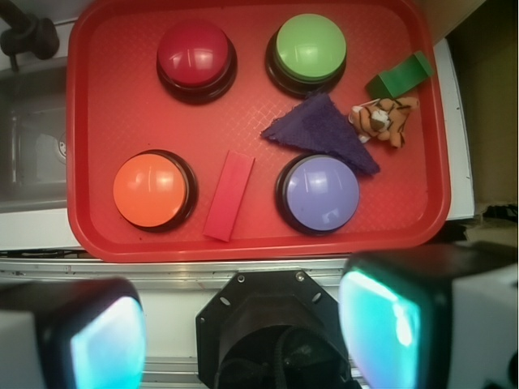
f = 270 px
[request] Moving your eyes upward from the bottom of the picture, which do you hit first: the tiger or the purple button at <322, 191>?
[reply] The purple button.
[request] If you scatter-plot the objects' pixel coordinates on matplotlib's default y-up axes without inverting them, which of the tiger or the purple button at <322, 191> is plotted higher?
[reply] The purple button.
[request] Scrolling through this picture from its upper end, which of the green block at <400, 76> or the red block at <229, 195> do you come across first?
[reply] The green block.
[request] If a cover slid in from the right edge of the image, would the purple button at <322, 191> be hidden before or after the orange button at <151, 190>?
[reply] Before.
[request] Tracing a straight line with your finger from the tiger toward the red block at <229, 195>, do you move right or left?
[reply] Left.
[request] Facing the camera, which way do I nudge the tiger so it gets nearer the orange button at <151, 190>, my right or left?
[reply] Right.
